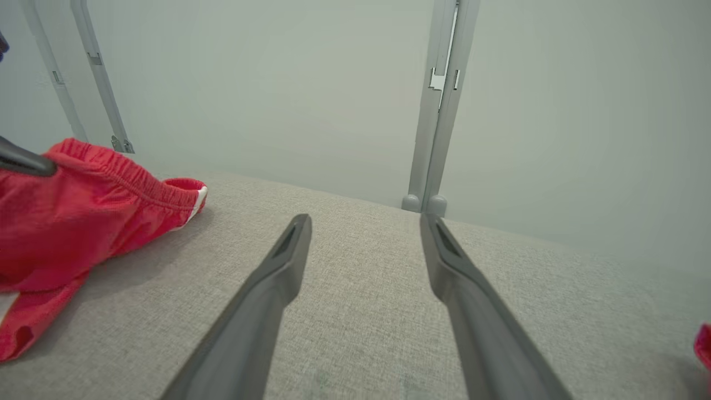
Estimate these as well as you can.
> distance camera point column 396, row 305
I'd say 18.1cm.
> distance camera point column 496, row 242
I'd say 24.9cm.
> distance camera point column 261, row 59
I'd say 59.2cm.
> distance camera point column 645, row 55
I'd say 37.6cm.
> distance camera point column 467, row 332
I'd say 6.6cm.
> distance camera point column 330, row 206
I'd say 30.0cm.
